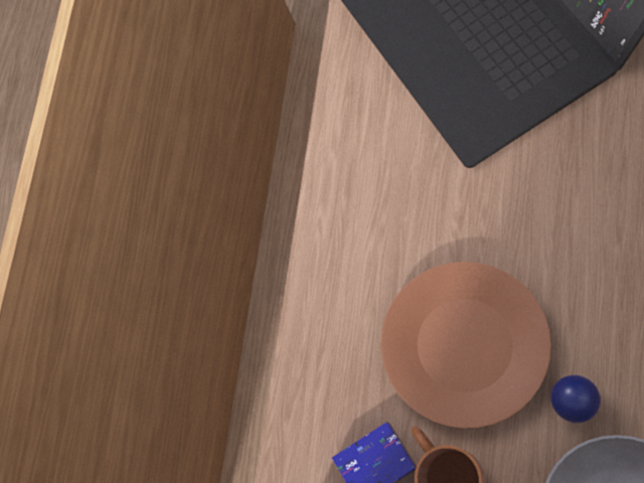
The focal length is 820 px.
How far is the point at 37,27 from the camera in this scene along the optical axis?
91.94 inches

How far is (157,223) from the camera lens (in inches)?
57.09

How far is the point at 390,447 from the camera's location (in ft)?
3.351

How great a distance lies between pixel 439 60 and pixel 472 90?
0.218 ft

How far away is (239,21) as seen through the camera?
1.760 meters

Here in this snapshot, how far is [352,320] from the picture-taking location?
1106 mm

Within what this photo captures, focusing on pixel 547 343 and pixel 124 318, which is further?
pixel 124 318

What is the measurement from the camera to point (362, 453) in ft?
3.369

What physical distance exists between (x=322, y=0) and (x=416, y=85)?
3.522 ft

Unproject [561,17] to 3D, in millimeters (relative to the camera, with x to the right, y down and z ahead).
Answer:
(331, -309, 1144)

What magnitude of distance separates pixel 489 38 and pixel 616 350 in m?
0.458

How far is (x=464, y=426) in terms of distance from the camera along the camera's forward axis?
1.017m

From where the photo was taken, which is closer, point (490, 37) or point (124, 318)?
point (490, 37)

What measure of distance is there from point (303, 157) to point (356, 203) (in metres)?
0.909

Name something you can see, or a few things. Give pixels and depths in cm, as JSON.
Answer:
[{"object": "plate", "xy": [465, 344], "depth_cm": 106.1}, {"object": "mug", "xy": [445, 463], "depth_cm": 102.7}, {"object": "ball", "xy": [576, 398], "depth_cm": 96.4}, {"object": "box", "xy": [375, 458], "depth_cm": 102.2}]

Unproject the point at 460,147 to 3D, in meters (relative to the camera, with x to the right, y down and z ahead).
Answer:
(0.188, -0.128, 1.126)

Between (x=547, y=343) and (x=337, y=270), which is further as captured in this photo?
(x=337, y=270)

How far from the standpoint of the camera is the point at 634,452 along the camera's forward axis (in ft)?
3.155
